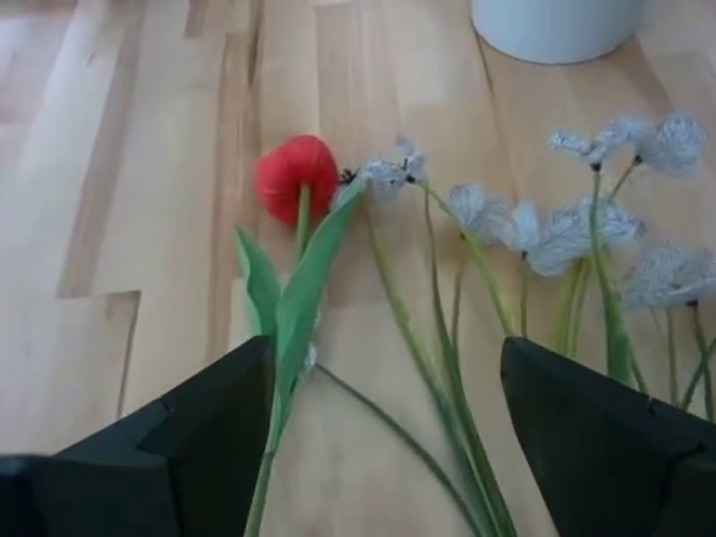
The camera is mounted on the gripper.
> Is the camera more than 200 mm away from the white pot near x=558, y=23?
Yes
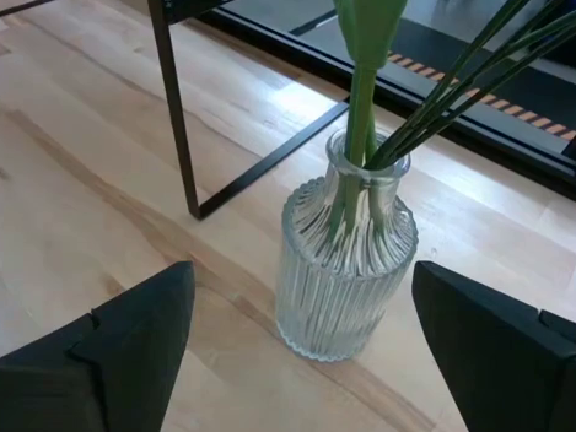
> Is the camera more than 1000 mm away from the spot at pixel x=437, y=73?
Yes
